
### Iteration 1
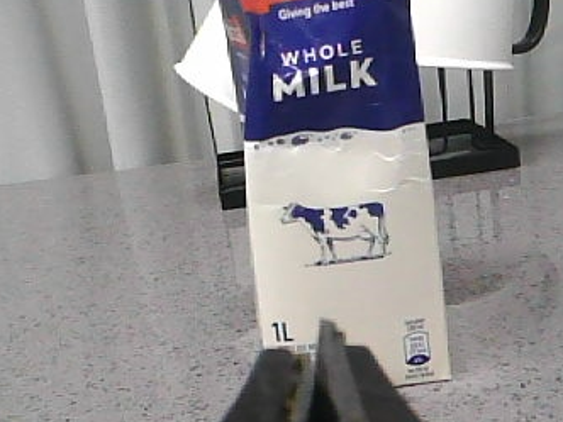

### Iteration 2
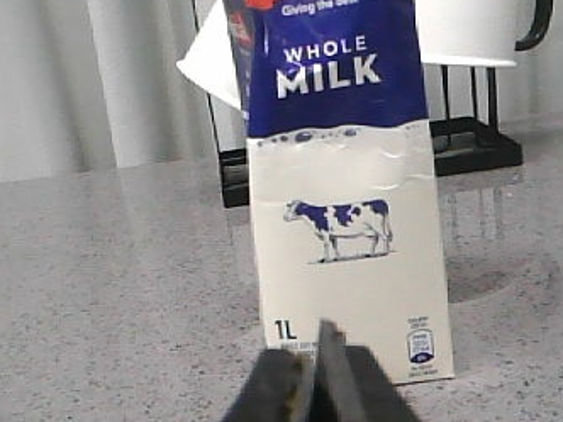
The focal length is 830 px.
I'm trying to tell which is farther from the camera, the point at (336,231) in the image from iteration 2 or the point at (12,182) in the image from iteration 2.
The point at (12,182) in the image from iteration 2.
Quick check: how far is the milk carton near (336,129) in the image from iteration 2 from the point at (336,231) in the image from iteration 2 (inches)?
1.5 inches.
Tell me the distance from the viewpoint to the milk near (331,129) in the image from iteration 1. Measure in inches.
11.8 inches.
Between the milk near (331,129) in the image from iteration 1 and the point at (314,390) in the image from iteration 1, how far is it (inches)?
8.0 inches.
